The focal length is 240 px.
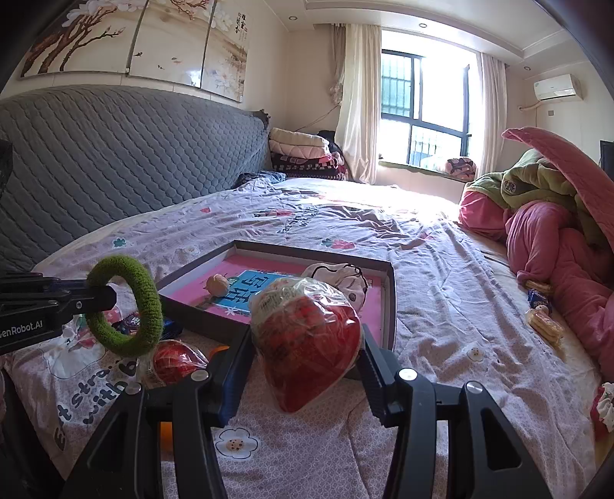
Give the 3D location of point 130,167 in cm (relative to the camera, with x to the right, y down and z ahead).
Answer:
(-65.3, -37.7, 64.3)

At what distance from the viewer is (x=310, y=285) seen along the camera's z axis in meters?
0.113

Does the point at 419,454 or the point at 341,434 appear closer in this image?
the point at 419,454

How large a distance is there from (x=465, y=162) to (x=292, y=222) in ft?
9.269

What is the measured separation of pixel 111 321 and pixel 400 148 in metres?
3.681

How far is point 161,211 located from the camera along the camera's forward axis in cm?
73.6

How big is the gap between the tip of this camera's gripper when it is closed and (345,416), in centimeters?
9.5

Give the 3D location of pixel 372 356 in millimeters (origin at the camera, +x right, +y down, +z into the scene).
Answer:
(28, 35, 89)

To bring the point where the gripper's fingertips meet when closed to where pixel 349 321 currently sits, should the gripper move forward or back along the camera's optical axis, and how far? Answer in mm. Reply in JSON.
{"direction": "back", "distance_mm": 30}

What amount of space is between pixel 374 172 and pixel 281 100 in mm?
1438

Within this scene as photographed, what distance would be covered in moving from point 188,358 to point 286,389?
0.115 m

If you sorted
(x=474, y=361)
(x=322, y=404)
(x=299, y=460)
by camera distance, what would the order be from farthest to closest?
(x=474, y=361) > (x=322, y=404) > (x=299, y=460)

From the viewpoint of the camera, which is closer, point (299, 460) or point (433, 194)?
point (299, 460)

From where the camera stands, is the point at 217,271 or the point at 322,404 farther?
the point at 217,271

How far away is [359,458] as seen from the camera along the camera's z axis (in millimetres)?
126

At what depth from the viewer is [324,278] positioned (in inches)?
10.83

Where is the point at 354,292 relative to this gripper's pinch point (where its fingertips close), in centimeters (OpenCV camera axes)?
(5.0, -1.2, 11.0)

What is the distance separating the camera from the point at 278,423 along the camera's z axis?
0.516ft

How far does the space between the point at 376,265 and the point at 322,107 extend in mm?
2767

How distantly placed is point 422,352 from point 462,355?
53mm

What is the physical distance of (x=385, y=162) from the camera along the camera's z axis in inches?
100.61

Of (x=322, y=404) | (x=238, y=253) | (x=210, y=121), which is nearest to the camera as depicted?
(x=322, y=404)

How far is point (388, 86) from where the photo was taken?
2585 mm

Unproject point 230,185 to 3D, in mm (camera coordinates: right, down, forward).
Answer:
(-446, -500, 1309)

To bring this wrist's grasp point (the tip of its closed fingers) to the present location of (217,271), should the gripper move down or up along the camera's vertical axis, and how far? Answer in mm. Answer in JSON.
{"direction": "up", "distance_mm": 32}

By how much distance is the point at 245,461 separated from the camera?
0.125 meters

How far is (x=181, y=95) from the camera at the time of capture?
863mm
